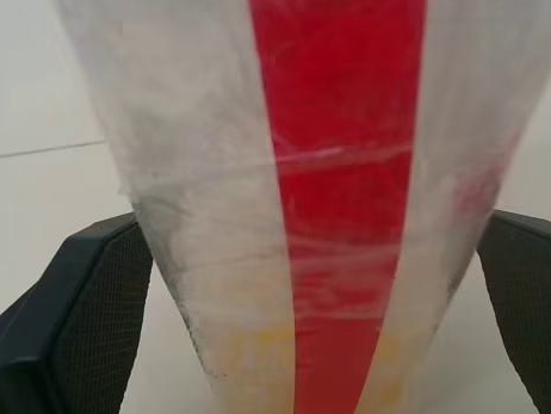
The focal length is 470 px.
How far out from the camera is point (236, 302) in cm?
7.1

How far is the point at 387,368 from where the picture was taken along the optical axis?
9.0 cm

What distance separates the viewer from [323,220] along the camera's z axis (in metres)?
0.062

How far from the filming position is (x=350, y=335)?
77 millimetres

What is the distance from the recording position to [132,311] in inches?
3.21

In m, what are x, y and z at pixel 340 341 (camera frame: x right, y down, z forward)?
(0.011, 0.022, 0.077)

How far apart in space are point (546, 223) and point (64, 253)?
8.2 cm

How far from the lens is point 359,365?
8.4 centimetres

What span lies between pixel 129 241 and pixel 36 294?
0.065 feet

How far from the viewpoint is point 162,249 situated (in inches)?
2.97

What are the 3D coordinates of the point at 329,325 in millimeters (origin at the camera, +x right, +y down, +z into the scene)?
(8, 18, 73)

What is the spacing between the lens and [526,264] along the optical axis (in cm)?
8.0

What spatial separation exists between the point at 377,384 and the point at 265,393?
0.022 meters

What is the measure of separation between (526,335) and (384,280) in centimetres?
2.7

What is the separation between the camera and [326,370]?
0.272ft

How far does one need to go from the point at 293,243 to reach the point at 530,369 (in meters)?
0.047

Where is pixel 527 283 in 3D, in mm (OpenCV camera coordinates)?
(42, 13, 79)
